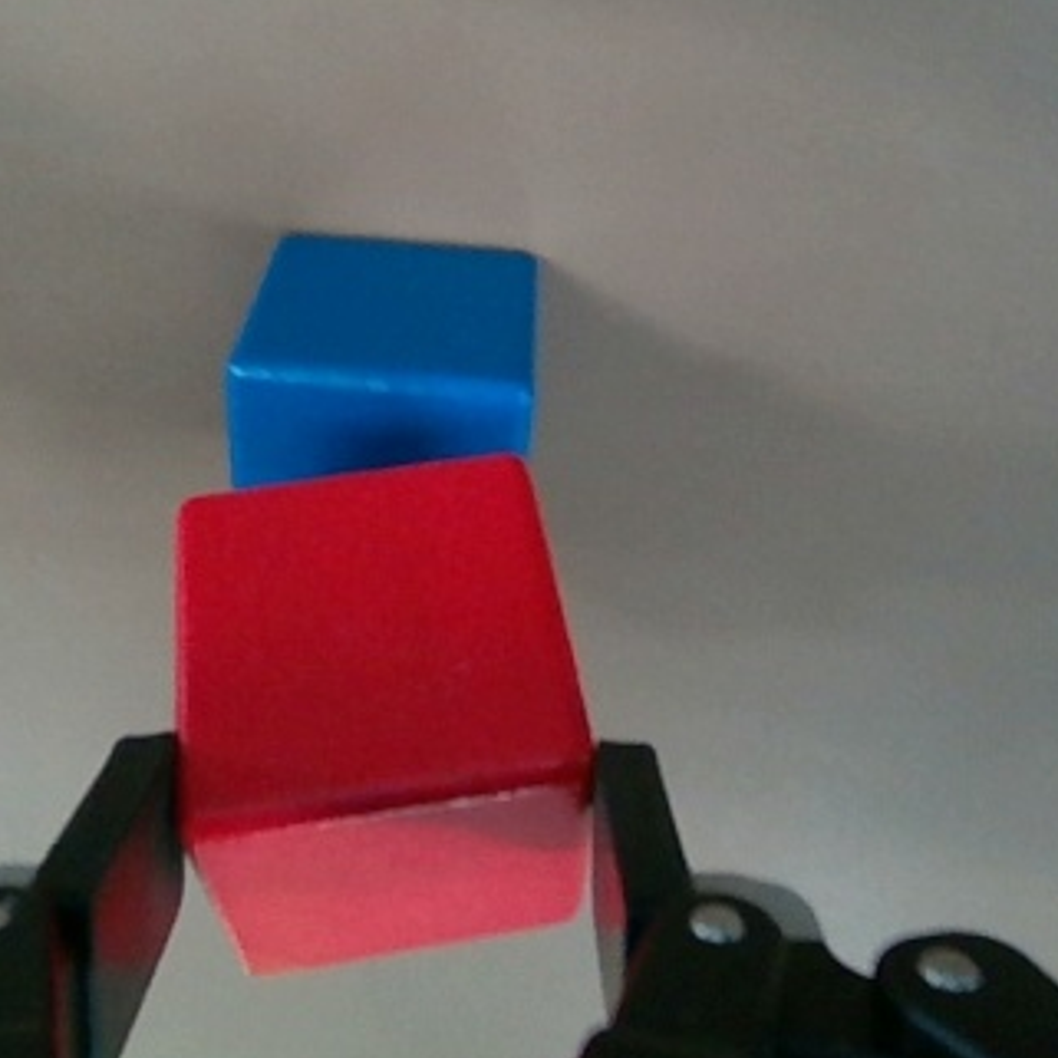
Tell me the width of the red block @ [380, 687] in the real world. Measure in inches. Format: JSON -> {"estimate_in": 1.9}
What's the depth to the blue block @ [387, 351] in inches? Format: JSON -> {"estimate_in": 8.3}
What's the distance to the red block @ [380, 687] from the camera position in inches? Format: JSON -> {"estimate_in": 6.2}
